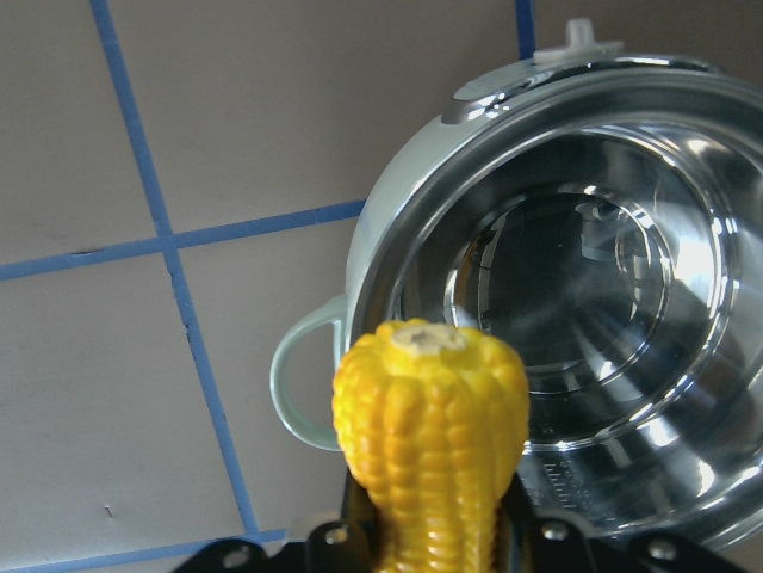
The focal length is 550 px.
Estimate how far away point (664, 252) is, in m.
0.325
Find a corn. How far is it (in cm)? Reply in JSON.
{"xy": [433, 400], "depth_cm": 12.5}
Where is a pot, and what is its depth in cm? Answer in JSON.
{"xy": [574, 214], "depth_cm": 32.7}
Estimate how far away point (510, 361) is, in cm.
13.6
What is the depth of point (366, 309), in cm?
23.7
